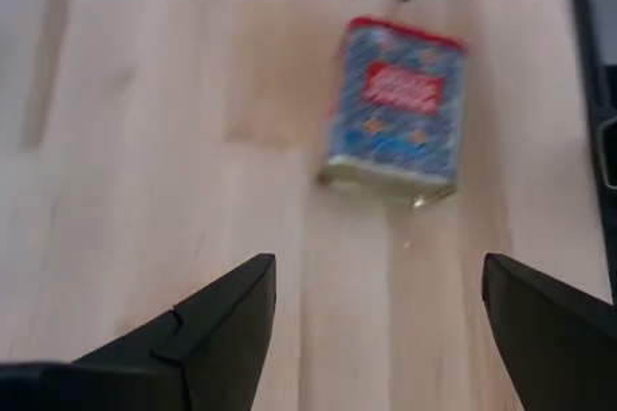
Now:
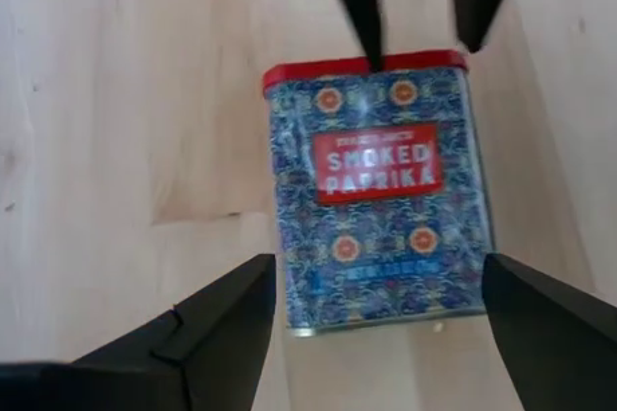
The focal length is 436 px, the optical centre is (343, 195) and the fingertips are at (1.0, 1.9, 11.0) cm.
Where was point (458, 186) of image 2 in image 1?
[445, 115]
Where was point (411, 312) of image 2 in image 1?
[401, 169]
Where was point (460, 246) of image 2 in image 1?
[437, 147]
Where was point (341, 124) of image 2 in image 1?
[388, 60]
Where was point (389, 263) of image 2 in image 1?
[395, 142]
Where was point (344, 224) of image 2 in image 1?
[374, 114]
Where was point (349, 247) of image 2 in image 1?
[373, 127]
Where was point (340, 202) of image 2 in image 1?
[375, 102]
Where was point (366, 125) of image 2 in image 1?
[403, 66]
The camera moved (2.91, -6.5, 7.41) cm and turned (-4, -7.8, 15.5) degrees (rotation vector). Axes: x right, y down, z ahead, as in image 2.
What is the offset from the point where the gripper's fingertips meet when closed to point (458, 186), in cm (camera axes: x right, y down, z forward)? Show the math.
Same point in image 1: (445, 115)
Lens distortion: small
Corrected for the turn = (445, 115) rotated by (4, 7.8, -15.5) degrees = (480, 45)
Disparity in y = 45 - 186 = -141 px
Pixels from centre = 45 - 195 = -150 px
Depth = (focal length * move down - pixels from centre * move ahead) / disparity = (436 * (-6.5) - (-150) * 7.41) / (-141) = (-2834 - (-1111.5)) / (-141) = -1722.5 / (-141) = 12.2 cm
Right of the camera = (x - centre x) * depth / focal length = (458 - 343) * 12.2 / 436 = 3.2 cm
Down from the camera = (y - centre y) * depth / focal length = (186 - 195) * 12.2 / 436 = -0.3 cm
From the fingertips = (right, down, depth) - fingertips = (3.2, -0.3, 12.2) - (1.0, 1.9, 11.0) = (2.2, -2.2, 1.2) cm
If I closed now, would that point be between the fingertips? no
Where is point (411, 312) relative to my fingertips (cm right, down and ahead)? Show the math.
Same point in image 1: (401, 169)
Lens distortion: small
Corrected for the turn = (401, 169) rotated by (4, 7.8, -15.5) degrees = (449, 114)
Disparity in y = 114 - 312 = -198 px
Pixels from centre = 114 - 195 = -81 px
Depth = (focal length * move down - pixels from centre * move ahead) / disparity = (436 * (-6.5) - (-81) * 7.41) / (-198) = (-2834 - (-600.21)) / (-198) = -2233.79 / (-198) = 11.3 cm
Right of the camera = (x - centre x) * depth / focal length = (411 - 343) * 11.3 / 436 = 1.8 cm
Down from the camera = (y - centre y) * depth / focal length = (312 - 195) * 11.3 / 436 = 3.0 cm
From the fingertips = (right, down, depth) - fingertips = (1.8, 3.0, 11.3) - (1.0, 1.9, 11.0) = (0.8, 1.1, 0.3) cm
If I closed now, would that point be between the fingertips? maybe
